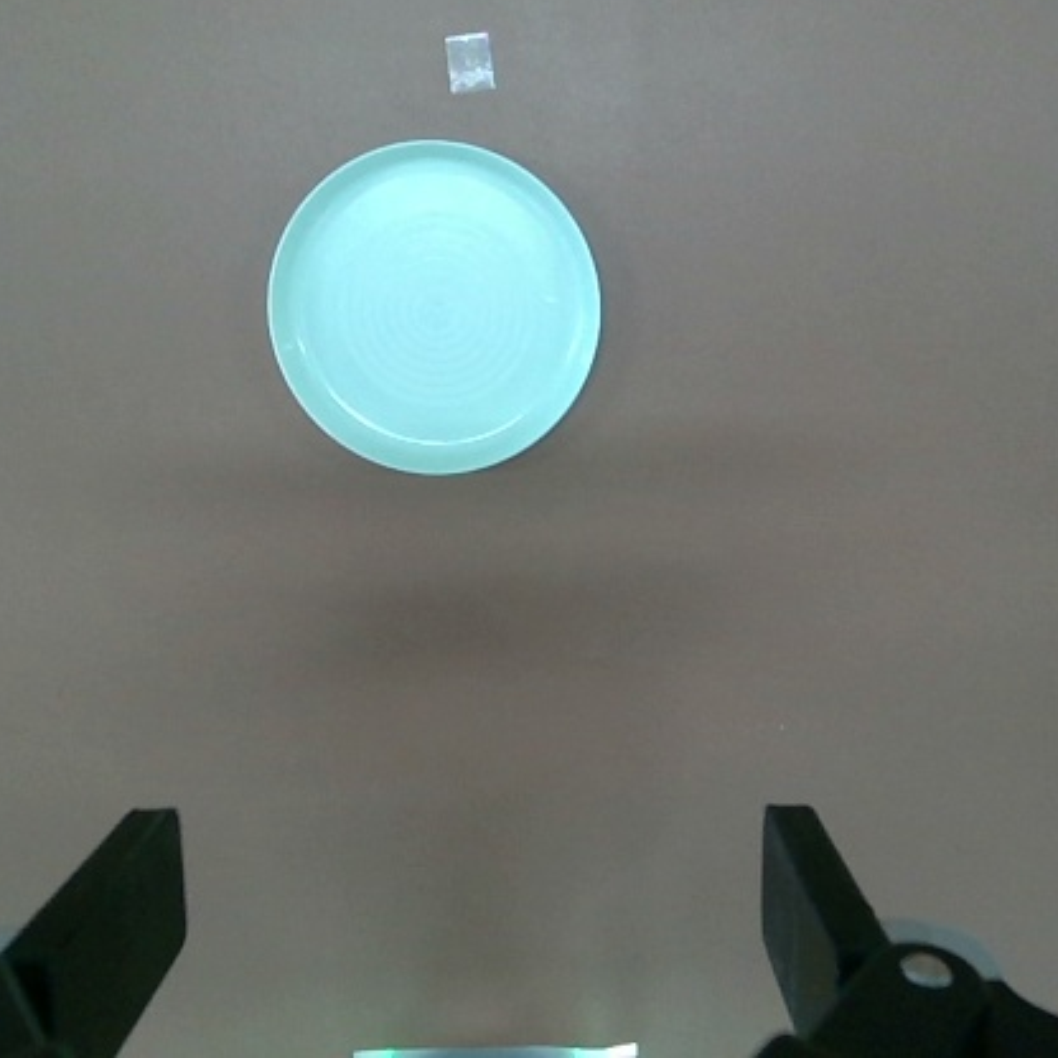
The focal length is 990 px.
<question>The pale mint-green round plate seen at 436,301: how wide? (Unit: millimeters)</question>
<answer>186 millimeters</answer>
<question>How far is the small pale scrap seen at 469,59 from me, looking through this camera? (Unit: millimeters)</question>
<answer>534 millimeters</answer>
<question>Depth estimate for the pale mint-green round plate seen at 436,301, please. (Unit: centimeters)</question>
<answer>56.3 centimeters</answer>
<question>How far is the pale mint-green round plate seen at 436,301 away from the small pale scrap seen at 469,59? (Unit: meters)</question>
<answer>0.132 meters</answer>
